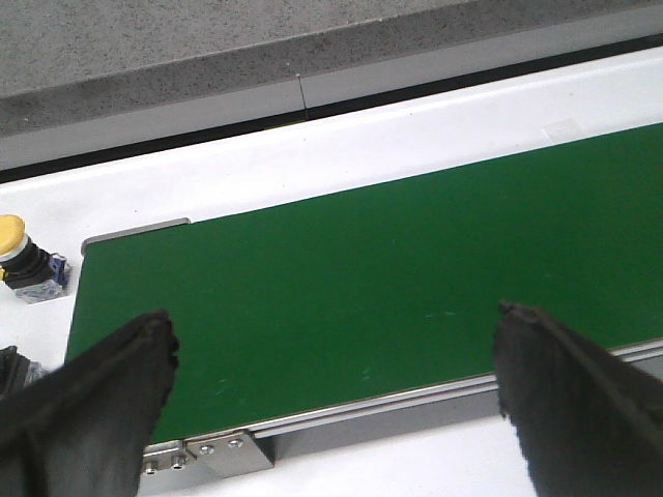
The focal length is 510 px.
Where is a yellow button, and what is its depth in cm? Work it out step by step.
Position in the image: (12, 227)
Edge pixels: (12, 215), (12, 250)
Size in pixels = 250 − 215 = 35 px
Physical size ≈ 2.7 cm
Depth = focal length × physical size / size in pixels = 510 × 2.7 / 35 = 39.3 cm
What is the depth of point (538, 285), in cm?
29.5
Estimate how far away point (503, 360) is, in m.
0.101
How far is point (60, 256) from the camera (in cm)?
42.4
